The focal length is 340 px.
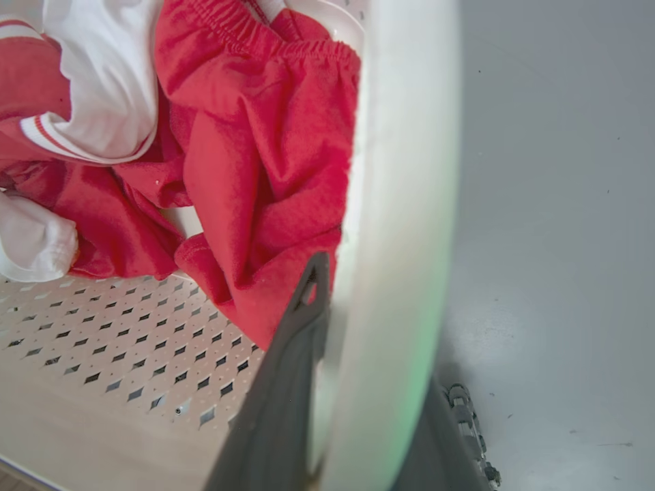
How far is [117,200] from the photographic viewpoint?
22.1 centimetres

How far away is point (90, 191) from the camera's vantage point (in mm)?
215

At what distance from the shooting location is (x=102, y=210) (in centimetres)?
22.2

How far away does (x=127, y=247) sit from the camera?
0.759 feet

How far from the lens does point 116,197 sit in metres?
0.221

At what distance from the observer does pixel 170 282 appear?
23.9 cm
